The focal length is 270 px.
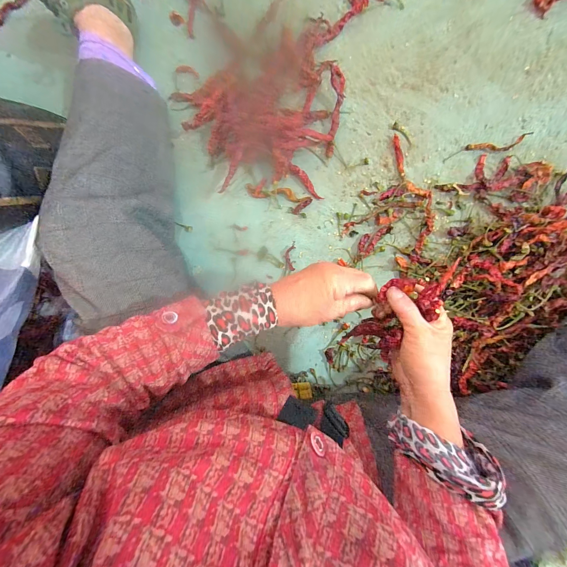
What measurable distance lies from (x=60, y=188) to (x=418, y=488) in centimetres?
49.0

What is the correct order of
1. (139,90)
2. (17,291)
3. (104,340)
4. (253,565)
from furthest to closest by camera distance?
(139,90) → (17,291) → (104,340) → (253,565)

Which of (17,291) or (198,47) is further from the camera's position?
(198,47)

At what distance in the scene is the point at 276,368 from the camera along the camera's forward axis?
370 mm

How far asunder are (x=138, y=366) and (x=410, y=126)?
20.04 inches

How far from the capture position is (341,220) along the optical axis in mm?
447

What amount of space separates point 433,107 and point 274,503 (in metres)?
0.55

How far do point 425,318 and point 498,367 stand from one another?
0.809 ft

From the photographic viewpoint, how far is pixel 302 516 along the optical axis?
0.15 meters

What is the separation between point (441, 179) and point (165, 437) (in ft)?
1.67

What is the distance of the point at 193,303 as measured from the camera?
26.5 centimetres

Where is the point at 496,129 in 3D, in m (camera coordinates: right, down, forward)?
(0.340, -0.246, 0.428)

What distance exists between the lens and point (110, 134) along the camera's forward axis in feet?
1.17

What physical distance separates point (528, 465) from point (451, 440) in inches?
3.19

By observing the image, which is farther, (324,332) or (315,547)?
(324,332)

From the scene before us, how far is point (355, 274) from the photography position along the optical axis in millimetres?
276

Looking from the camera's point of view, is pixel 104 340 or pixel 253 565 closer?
pixel 253 565

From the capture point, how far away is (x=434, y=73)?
430 millimetres

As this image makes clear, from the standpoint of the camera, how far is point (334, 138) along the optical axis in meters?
0.45

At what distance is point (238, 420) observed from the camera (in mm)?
201

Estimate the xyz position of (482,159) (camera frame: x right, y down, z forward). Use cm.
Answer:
(31.7, -19.8, 42.8)

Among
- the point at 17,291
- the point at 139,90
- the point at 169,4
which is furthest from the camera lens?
the point at 169,4

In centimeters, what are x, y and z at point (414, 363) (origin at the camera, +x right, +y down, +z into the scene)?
(12.9, 7.9, 26.4)
